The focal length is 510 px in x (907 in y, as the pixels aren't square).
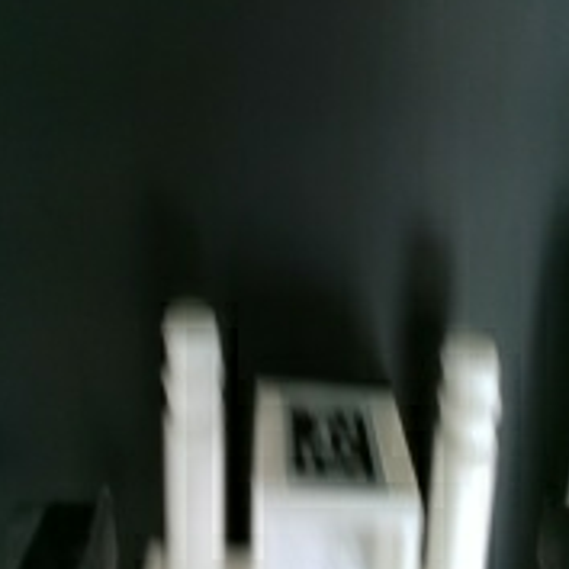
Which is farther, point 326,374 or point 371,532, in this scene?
point 326,374

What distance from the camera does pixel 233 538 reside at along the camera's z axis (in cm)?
15.5

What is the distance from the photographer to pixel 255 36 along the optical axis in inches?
5.05

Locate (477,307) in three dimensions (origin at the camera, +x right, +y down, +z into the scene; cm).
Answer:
(5.4, 0.4, 14.2)

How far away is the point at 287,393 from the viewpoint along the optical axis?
0.471 ft

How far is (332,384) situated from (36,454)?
0.282 feet

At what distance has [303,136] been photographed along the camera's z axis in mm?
133

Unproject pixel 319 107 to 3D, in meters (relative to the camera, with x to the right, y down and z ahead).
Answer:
(0.009, -0.026, 0.132)

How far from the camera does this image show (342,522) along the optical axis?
4.80 inches

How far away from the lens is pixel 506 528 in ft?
0.509

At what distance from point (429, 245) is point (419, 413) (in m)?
0.029

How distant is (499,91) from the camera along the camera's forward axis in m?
0.131

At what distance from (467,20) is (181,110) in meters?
0.074

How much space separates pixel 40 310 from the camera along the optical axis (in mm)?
141

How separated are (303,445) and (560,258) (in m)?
0.077

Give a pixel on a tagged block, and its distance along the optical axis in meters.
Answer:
(332, 448), 0.131 meters
